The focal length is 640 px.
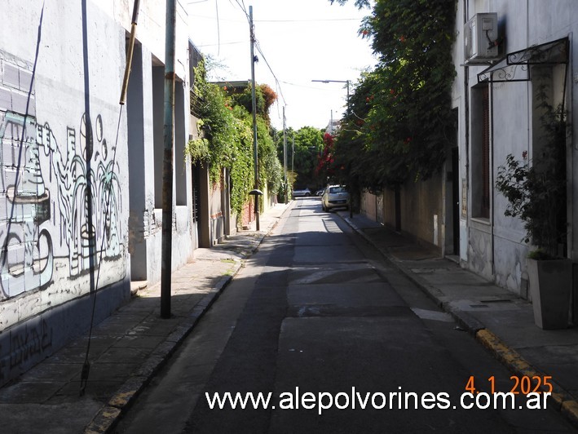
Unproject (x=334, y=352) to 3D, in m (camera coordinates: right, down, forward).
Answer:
(0.52, 1.52, 7.25)

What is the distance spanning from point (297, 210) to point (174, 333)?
42832mm

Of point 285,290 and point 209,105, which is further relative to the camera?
point 209,105

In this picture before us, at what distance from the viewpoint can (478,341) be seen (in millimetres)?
7884

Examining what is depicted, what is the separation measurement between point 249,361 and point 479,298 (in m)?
4.70

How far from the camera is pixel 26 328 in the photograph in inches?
258

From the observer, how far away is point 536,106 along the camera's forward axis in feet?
30.4

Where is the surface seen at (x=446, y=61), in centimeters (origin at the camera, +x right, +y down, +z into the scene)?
(355, -350, 1448)

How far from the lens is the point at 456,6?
543 inches

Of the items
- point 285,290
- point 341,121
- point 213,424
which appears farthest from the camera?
point 341,121

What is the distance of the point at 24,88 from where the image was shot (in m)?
6.69

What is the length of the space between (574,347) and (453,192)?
8790 mm

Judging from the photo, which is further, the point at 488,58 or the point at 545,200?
the point at 488,58

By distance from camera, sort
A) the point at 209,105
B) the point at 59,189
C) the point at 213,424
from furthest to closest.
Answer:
the point at 209,105
the point at 59,189
the point at 213,424

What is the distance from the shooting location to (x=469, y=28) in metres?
11.3

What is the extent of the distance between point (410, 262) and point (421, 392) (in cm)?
969

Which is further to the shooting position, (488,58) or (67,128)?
(488,58)

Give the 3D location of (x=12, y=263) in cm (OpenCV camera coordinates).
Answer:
(-272, 45, 633)

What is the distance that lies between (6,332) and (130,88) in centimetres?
648

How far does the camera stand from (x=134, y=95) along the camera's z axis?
38.0 feet

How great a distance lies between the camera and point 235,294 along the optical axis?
12.0 metres

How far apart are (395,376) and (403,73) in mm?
10505

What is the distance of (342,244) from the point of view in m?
21.8
